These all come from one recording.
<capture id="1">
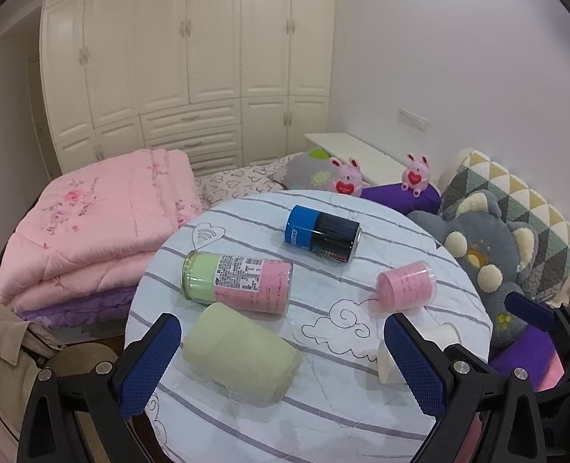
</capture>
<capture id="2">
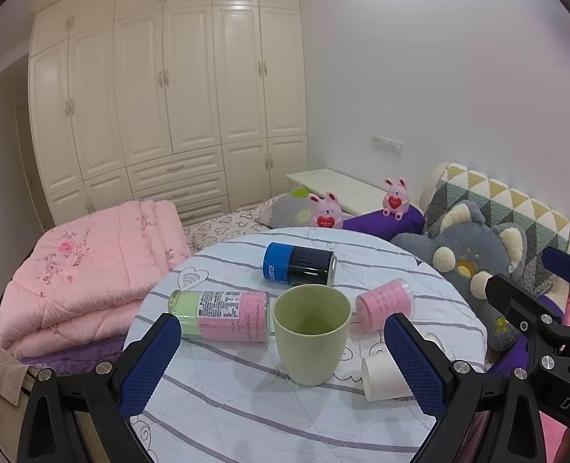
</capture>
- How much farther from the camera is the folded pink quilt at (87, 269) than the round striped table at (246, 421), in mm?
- ~500 mm.
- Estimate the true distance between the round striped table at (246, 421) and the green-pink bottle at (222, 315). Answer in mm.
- ~131 mm.
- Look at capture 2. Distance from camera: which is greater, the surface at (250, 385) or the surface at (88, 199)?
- The surface at (88, 199).
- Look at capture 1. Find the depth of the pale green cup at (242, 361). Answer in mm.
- ~193 mm.
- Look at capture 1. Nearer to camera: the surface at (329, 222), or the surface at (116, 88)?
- The surface at (329, 222).
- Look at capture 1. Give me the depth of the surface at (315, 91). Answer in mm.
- ~1863 mm.
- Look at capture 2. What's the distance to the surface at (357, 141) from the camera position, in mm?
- ~1592 mm.
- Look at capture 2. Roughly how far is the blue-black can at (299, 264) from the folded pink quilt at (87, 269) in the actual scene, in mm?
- ~843 mm.
